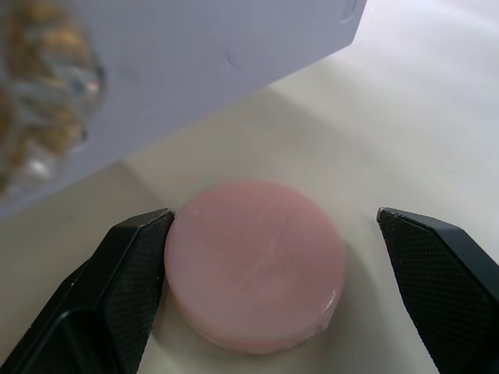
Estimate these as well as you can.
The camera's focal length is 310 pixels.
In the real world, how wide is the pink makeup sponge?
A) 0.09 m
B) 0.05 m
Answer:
B
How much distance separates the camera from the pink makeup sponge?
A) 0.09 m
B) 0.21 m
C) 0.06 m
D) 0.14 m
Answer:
A
